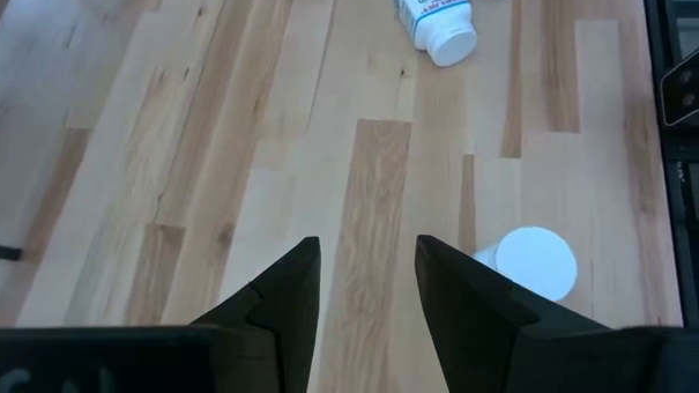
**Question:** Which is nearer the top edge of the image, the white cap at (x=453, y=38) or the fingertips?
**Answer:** The white cap at (x=453, y=38).

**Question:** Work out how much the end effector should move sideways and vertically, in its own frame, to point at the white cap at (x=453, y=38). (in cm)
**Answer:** 8.7 to the right, 6.7 up

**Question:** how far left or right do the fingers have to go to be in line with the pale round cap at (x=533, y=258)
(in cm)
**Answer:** 9.2 to the right

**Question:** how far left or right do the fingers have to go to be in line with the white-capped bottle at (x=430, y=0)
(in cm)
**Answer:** 7.0 to the right

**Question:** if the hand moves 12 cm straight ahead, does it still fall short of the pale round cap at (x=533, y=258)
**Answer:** No.

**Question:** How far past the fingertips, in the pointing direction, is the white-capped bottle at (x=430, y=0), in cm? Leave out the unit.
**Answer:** 24.9

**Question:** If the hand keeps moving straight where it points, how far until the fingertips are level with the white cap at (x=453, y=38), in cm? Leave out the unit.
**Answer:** 22.9

